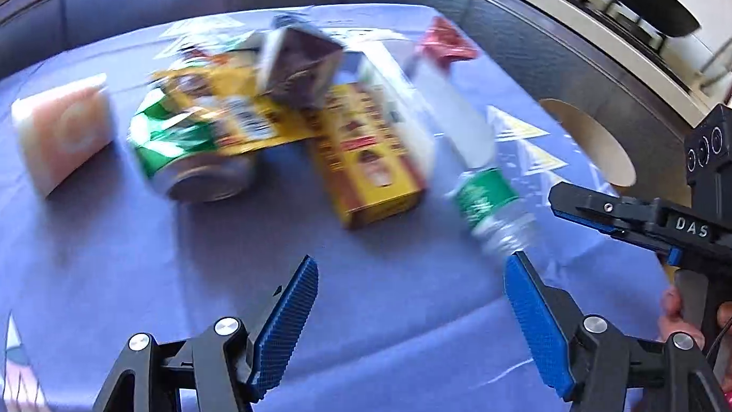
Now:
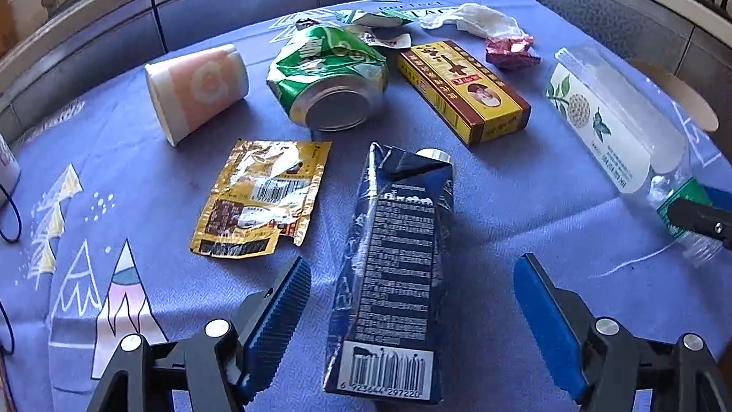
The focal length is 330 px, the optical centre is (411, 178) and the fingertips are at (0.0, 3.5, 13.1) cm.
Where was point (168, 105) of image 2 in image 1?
[31, 154]
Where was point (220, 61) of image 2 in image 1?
[86, 101]
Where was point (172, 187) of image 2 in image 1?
[47, 252]
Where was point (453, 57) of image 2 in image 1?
[352, 108]
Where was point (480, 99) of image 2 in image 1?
[369, 175]
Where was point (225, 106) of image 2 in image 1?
[94, 151]
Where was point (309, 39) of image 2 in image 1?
[183, 82]
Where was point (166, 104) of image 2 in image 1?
[29, 153]
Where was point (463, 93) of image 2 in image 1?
[350, 164]
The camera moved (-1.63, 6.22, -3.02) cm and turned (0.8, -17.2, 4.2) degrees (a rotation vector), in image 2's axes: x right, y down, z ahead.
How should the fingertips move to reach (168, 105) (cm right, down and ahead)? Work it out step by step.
Same point in image 1: (31, 154)
Lens distortion: too large to triangulate
Depth ~ 19.9 cm
Right of the camera ~ -18.8 cm
Down from the camera ~ -5.7 cm
From the fingertips = (right, down, depth) - fingertips = (-18.8, -5.7, 19.9) - (0.0, 3.5, 13.1) = (-18.8, -9.2, 6.8) cm
Is that point where the fingertips would close? no
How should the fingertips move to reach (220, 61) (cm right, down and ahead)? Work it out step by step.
Same point in image 1: (86, 101)
Lens distortion: too large to triangulate
Depth ~ 23.2 cm
Right of the camera ~ -16.2 cm
Down from the camera ~ -10.0 cm
From the fingertips = (right, down, depth) - fingertips = (-16.2, -10.0, 23.2) - (0.0, 3.5, 13.1) = (-16.2, -13.5, 10.1) cm
Is that point where the fingertips would close? no
